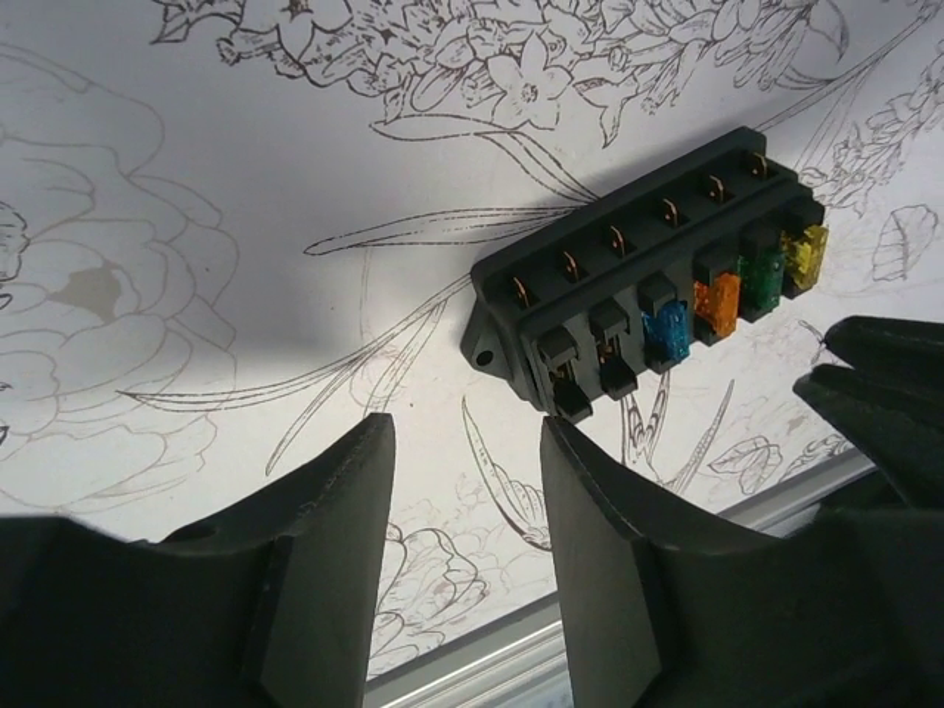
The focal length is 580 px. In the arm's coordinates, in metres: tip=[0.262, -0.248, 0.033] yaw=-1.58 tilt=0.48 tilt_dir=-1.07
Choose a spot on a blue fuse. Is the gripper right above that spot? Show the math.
Blue fuse: at (667, 331)
Going straight down, the gripper lands at: (412, 364)
Error right in the image ≈ 0.062 m
Error up in the image ≈ 0.017 m
Image right, in the arm's axes = (cos(yaw), sin(yaw)) = (cos(-1.58), sin(-1.58)) = (-0.009, -1.000)
Image up, in the arm's axes = (-sin(yaw), cos(yaw)) = (1.000, -0.009)
Move = error right · image right + error up · image up = 0.062 · (-0.009, -1.000) + 0.017 · (1.000, -0.009) = (0.016, -0.062) m
Target = tip + move = (0.262, -0.248) + (0.016, -0.062) = (0.278, -0.310) m
Length of the move = √(0.016² + (-0.062)²) = 0.064 m
Lined up (within 0.02 m)? 0.064 ≥ 0.02, so no
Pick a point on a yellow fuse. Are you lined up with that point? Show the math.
Yellow fuse: at (804, 251)
Going straight down, the gripper lands at: (412, 364)
Error right in the image ≈ 0.103 m
Error up in the image ≈ 0.033 m
Image right, in the arm's axes = (cos(yaw), sin(yaw)) = (cos(-1.58), sin(-1.58)) = (-0.009, -1.000)
Image up, in the arm's axes = (-sin(yaw), cos(yaw)) = (1.000, -0.009)
Move = error right · image right + error up · image up = 0.103 · (-0.009, -1.000) + 0.033 · (1.000, -0.009) = (0.032, -0.103) m
Target = tip + move = (0.262, -0.248) + (0.032, -0.103) = (0.294, -0.351) m
Length of the move = √(0.032² + (-0.103)²) = 0.108 m
Lined up (within 0.02 m)? 0.108 ≥ 0.02, so no
